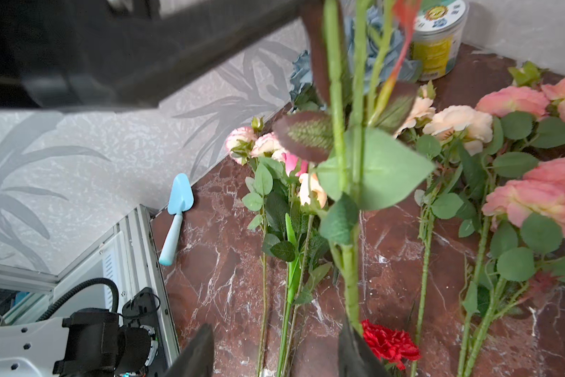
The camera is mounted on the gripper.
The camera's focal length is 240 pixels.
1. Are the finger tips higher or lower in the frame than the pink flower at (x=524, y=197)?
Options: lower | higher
lower
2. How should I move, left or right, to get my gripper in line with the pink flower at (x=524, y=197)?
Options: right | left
right
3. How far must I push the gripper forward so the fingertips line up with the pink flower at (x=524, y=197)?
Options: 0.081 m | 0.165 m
0.165 m
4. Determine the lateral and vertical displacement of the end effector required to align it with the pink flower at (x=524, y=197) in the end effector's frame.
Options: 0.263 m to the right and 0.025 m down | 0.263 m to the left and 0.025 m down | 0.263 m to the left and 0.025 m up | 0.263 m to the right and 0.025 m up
0.263 m to the right and 0.025 m down
